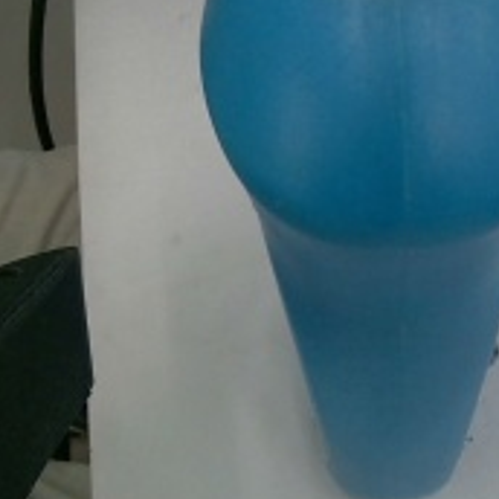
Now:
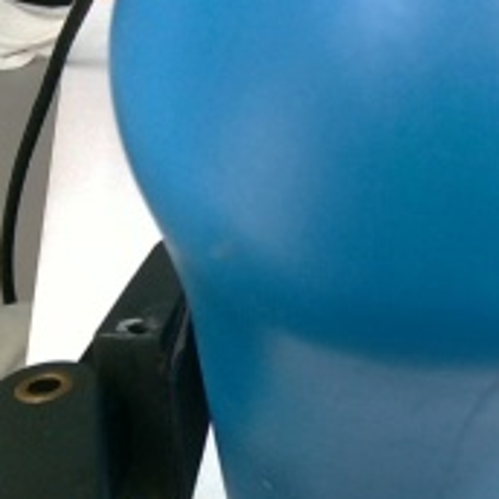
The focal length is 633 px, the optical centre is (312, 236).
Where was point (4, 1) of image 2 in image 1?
out of view
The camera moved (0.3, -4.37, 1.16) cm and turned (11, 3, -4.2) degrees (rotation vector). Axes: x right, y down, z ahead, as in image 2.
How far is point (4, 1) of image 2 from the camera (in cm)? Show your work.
Same point in image 1: out of view, so can't triangulate
Depth ≈ 173.2 cm
